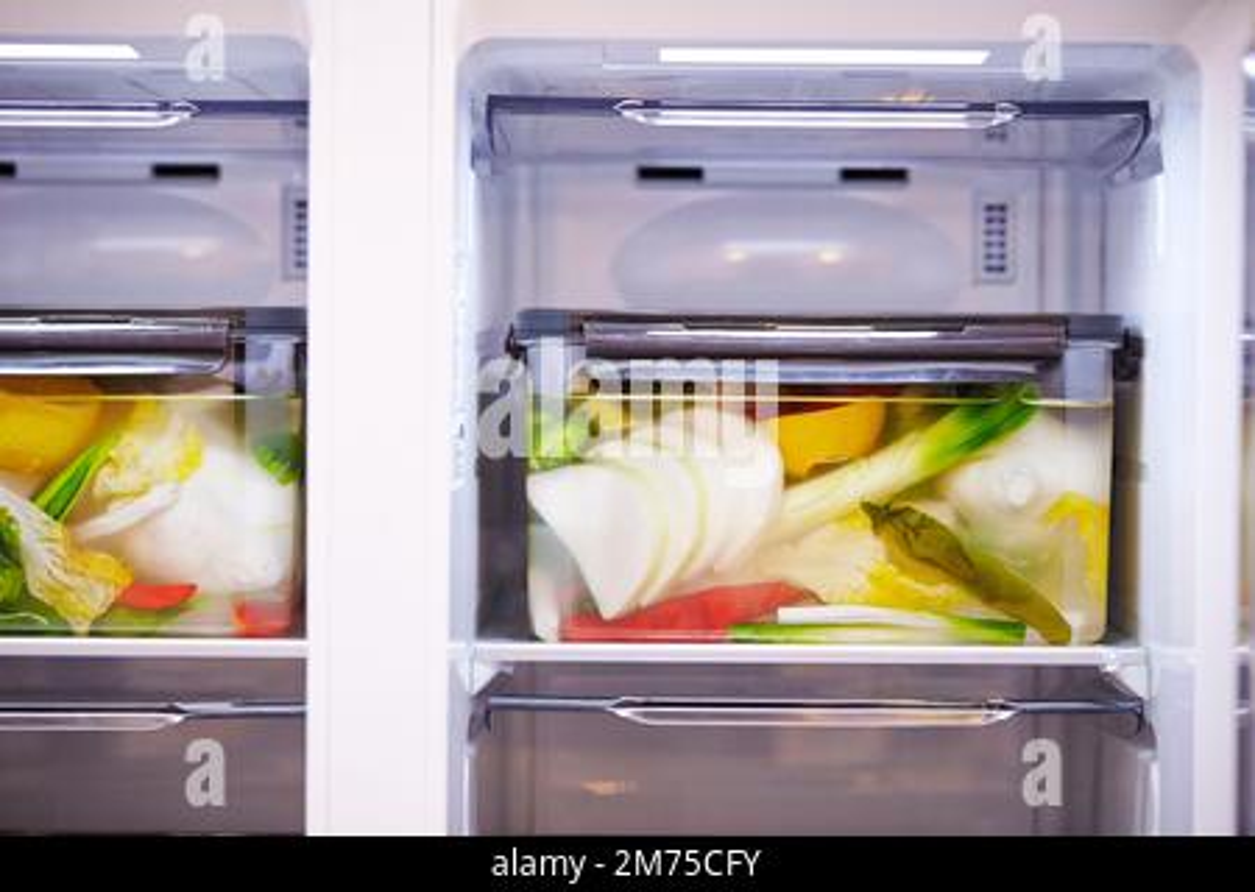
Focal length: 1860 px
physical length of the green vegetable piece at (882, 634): 0.153 m
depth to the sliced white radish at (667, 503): 0.972 m
